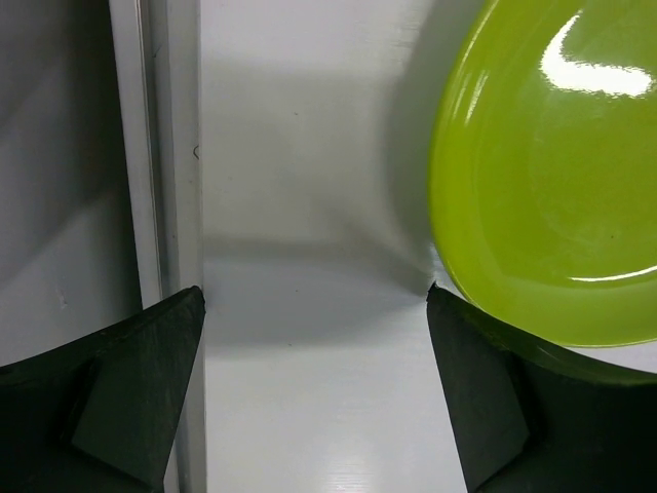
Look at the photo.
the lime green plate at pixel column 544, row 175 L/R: right
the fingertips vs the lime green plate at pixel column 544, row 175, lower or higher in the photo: lower
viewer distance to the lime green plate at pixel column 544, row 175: 13.0 centimetres
